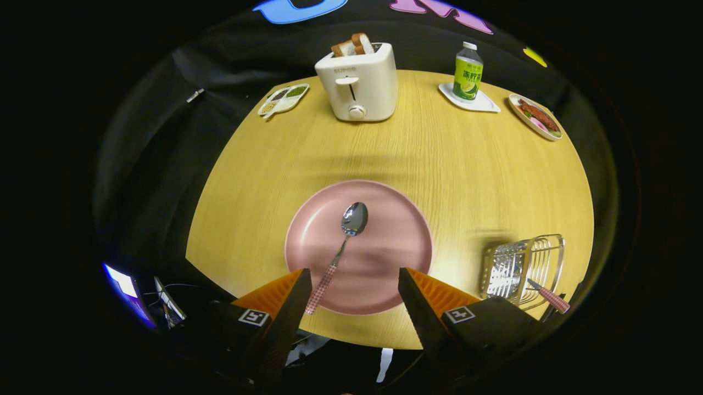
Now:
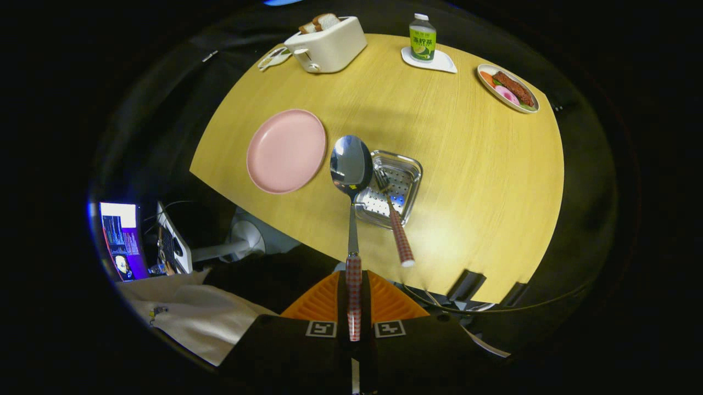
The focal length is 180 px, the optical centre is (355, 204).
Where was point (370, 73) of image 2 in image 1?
[426, 121]
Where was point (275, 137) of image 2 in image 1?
[329, 222]
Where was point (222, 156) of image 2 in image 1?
[232, 245]
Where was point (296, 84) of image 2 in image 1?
[329, 137]
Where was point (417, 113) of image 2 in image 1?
[501, 170]
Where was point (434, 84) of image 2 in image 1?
[492, 130]
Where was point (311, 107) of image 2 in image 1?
[372, 173]
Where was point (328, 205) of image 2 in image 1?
hidden
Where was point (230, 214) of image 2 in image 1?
hidden
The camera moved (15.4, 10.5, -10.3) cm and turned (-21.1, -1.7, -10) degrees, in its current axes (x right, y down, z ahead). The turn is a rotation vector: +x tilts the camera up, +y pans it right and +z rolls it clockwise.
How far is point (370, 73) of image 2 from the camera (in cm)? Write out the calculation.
Match in image 1: (426, 121)
Lens distortion: too large to triangulate
Estimated depth ≈ 32.0 cm
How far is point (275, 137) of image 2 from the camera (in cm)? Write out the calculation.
Match in image 1: (329, 222)
Lens distortion: too large to triangulate
Estimated depth ≈ 35.3 cm
